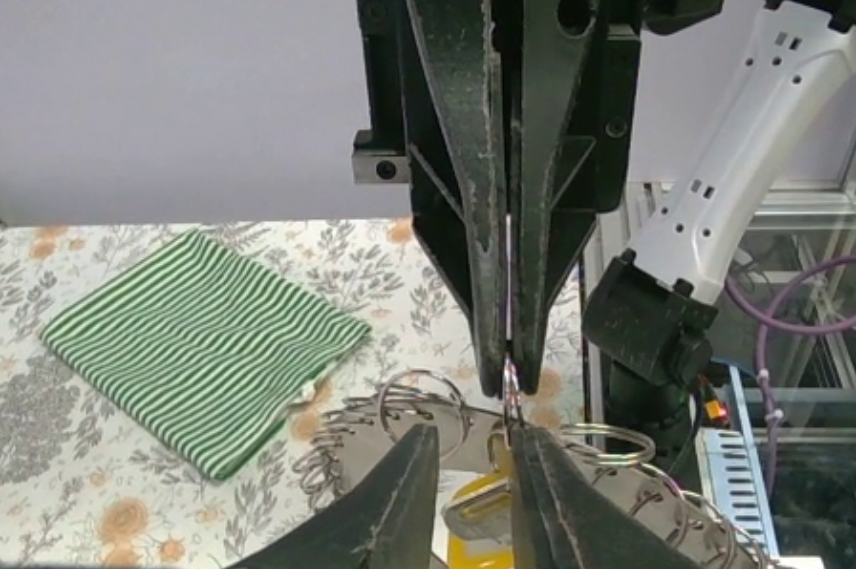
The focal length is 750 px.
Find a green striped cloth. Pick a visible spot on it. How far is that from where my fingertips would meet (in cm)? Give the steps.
Where the fingertips would meet: at (468, 442), depth ≈ 14.9 cm
Green striped cloth: at (205, 344), depth ≈ 69.8 cm
Ahead = object depth - fingertip depth = 69.8 - 14.9 = 54.9 cm
Right of the fingertips ≈ -26.2 cm
Down from the fingertips ≈ -2.4 cm
Total distance = √(ahead² + right² + down²) = √(54.9² + (-26.2)² + (-2.4)²) = 60.9 cm
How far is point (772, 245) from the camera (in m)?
0.779
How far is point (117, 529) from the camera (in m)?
0.579
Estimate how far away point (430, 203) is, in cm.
20.4
